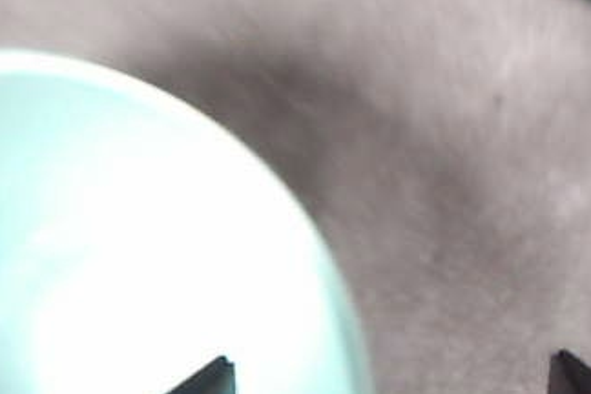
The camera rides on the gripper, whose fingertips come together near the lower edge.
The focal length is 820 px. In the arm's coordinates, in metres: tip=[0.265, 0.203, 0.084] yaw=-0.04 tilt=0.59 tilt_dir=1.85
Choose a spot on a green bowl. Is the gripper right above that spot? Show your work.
Green bowl: pixel (33, 239)
Going straight down, the gripper lands at: (444, 367)
Error right in the image ~ -0.089 m
Error up in the image ~ 0.026 m
Image right, in the arm's axes = (cos(yaw), sin(yaw)) = (cos(-0.04), sin(-0.04)) = (0.999, -0.040)
Image up, in the arm's axes = (-sin(yaw), cos(yaw)) = (0.040, 0.999)
Move = error right * image right + error up * image up = -0.089 * (0.999, -0.040) + 0.026 * (0.040, 0.999) = (-0.088, 0.030) m
New position = tip + move = (0.265, 0.203) + (-0.088, 0.030) = (0.177, 0.233) m
Length of the move = sqrt((-0.088)**2 + 0.030**2) = 0.093 m
Lined up (within 0.02 m)? 0.093 >= 0.02, so no
